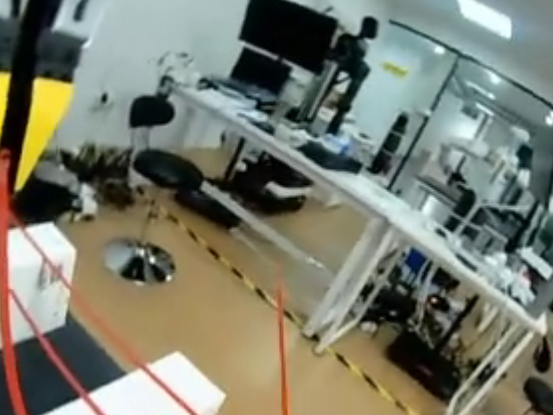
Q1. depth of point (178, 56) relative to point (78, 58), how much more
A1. 2.1 m

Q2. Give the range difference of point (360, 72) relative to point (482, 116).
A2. -1.9 m

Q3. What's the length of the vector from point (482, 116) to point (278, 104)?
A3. 3.8 m

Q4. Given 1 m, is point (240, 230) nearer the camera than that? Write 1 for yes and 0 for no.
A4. 0

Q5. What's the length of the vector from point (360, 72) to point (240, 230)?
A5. 1.5 m

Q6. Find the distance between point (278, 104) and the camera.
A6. 2.4 m

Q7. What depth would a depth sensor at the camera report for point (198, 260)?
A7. 2.2 m

